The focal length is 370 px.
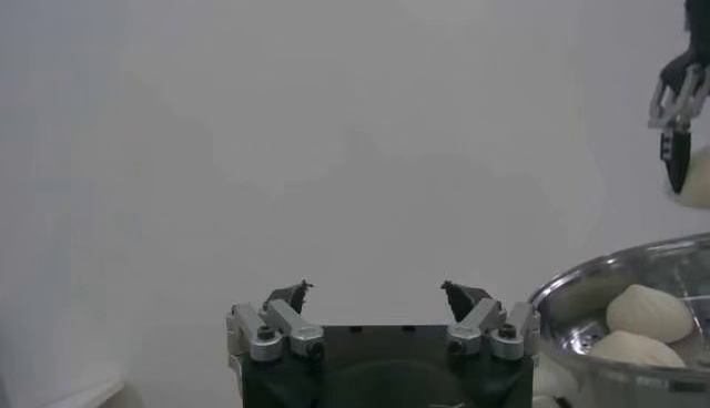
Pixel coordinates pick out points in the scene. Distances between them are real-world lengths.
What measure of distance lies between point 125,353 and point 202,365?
14.1 cm

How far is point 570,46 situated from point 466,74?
0.611ft

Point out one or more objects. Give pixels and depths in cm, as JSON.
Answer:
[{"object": "steamer", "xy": [577, 299], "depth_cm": 44.2}]

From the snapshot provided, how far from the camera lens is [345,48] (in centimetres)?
63.5

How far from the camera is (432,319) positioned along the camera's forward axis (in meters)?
0.655

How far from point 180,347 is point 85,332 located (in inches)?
6.86

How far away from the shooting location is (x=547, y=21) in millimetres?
625

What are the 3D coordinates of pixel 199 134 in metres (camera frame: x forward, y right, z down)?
(0.642, -0.278, -0.125)

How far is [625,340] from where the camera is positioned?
1.087ft

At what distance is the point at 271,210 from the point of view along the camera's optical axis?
2.124 ft

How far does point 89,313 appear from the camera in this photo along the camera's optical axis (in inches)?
25.76

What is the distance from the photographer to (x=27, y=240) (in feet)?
2.131

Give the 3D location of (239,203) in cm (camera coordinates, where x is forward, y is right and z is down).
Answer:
(64.7, -20.9, -0.4)

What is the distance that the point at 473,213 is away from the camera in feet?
2.118

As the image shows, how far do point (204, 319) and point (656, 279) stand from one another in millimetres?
682
